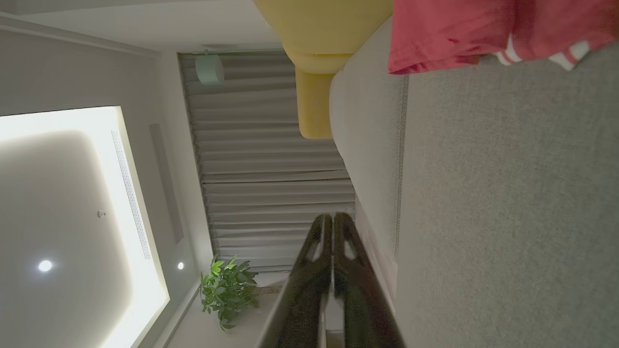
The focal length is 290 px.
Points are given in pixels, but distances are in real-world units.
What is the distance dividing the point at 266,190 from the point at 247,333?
176.3cm

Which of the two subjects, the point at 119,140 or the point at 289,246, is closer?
the point at 119,140

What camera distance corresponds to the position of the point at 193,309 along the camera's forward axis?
3652 millimetres

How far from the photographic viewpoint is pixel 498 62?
6.85 inches

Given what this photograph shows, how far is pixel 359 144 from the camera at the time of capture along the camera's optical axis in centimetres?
88.1

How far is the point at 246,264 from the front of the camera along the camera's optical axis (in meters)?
3.51

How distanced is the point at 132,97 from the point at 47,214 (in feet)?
4.68

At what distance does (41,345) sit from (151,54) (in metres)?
2.88

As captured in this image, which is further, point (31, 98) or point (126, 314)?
point (126, 314)

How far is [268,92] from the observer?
12.135 ft

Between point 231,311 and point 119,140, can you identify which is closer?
point 119,140

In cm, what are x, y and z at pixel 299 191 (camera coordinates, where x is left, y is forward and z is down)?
(12.6, 400.1, 23.8)

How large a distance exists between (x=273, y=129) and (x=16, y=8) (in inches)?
96.03

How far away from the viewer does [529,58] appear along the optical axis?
0.14 metres

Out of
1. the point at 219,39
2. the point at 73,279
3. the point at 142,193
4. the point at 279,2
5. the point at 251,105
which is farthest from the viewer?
the point at 251,105

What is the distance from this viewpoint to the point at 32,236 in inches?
82.16

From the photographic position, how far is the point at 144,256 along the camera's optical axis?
320.9 centimetres

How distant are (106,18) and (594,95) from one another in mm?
2453

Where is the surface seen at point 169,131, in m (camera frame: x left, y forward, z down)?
(1.702, 3.770, -0.517)

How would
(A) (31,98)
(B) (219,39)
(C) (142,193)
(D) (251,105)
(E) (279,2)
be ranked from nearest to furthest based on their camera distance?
(E) (279,2)
(A) (31,98)
(B) (219,39)
(C) (142,193)
(D) (251,105)

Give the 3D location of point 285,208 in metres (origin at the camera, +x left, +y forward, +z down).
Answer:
(0.325, 4.063, 0.472)

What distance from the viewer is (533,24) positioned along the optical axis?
0.12 metres

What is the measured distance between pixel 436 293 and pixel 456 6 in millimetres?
230
